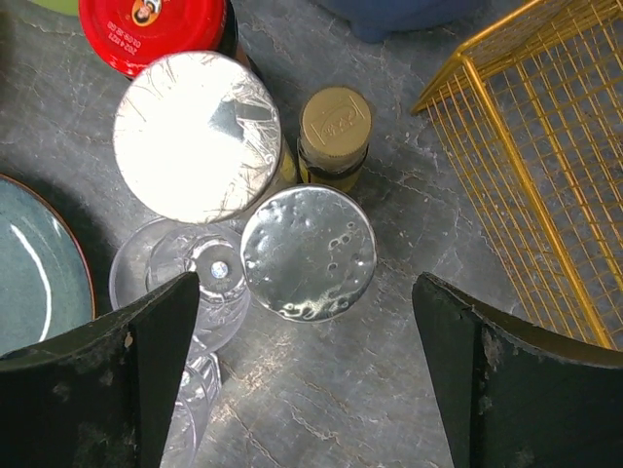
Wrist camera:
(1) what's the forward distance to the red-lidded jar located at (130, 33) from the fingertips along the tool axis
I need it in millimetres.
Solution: Close to 96 mm.
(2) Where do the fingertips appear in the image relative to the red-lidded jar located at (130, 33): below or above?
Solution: The fingertips appear below the red-lidded jar located at (130, 33) in the image.
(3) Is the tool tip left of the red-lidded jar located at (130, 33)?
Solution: no
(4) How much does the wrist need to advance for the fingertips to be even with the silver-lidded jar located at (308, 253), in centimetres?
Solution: About 1.1 cm.
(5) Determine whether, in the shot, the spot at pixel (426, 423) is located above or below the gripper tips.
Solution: The spot at pixel (426, 423) appears below the gripper tips in the shot.
